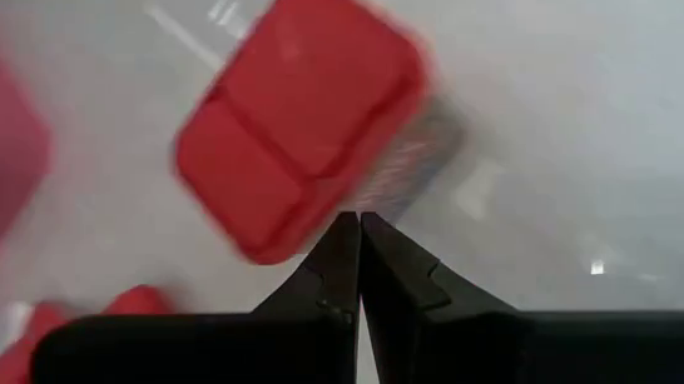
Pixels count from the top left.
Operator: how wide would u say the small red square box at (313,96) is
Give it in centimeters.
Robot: My estimate is 5.9 cm.
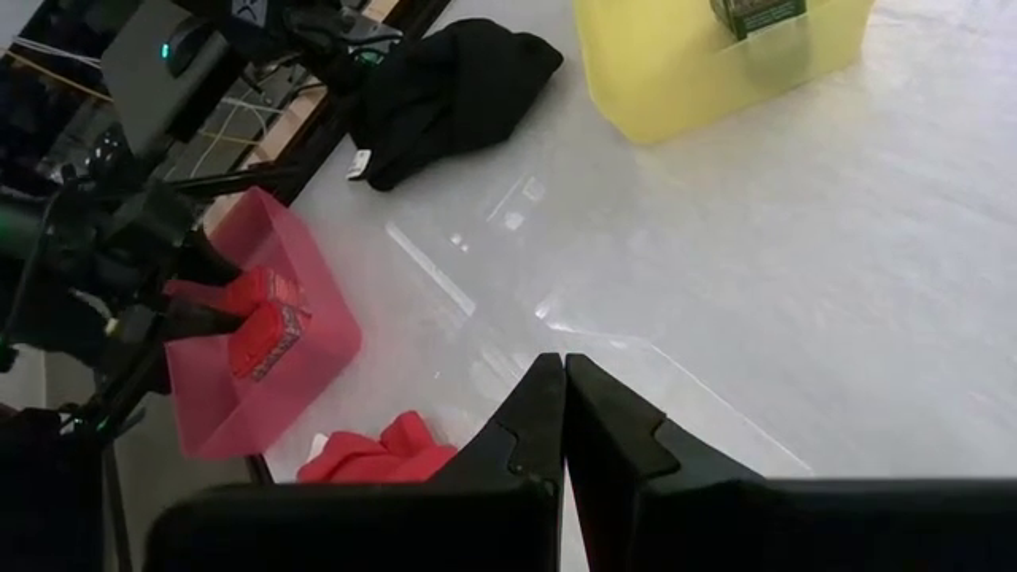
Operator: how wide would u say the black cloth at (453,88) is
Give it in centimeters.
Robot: My estimate is 11.9 cm.
